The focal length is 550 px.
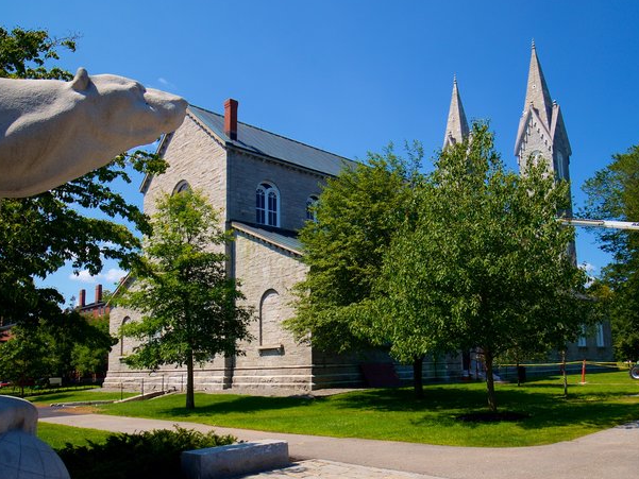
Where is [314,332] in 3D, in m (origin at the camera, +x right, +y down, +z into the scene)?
(-0.19, 3.74, 21.97)

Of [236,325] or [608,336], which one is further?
[608,336]

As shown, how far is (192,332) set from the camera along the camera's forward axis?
21060 millimetres

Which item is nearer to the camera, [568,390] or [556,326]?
[556,326]

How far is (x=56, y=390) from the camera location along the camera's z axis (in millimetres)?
42002

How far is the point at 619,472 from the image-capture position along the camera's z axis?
7.80m

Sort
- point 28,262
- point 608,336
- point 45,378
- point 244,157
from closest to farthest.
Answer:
1. point 28,262
2. point 244,157
3. point 45,378
4. point 608,336

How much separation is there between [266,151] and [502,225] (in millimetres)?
23044

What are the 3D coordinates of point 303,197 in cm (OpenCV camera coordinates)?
(-98, -272, 3596)

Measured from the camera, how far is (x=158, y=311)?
2111cm

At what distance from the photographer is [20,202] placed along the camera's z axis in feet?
27.9

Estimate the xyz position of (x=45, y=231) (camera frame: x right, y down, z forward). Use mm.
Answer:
(-4207, -121, 8764)

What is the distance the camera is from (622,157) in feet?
142

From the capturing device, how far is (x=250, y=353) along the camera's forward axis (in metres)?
28.3

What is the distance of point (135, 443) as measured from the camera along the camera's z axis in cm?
872

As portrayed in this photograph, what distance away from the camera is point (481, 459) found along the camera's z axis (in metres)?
9.16

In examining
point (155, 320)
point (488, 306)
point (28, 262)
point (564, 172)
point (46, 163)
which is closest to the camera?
point (46, 163)

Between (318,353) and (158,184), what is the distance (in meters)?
17.5

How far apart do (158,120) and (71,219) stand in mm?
5662

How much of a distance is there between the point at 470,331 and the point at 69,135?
1239cm

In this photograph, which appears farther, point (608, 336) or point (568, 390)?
point (608, 336)

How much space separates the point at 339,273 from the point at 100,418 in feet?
32.4

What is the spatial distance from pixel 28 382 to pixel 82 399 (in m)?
17.4
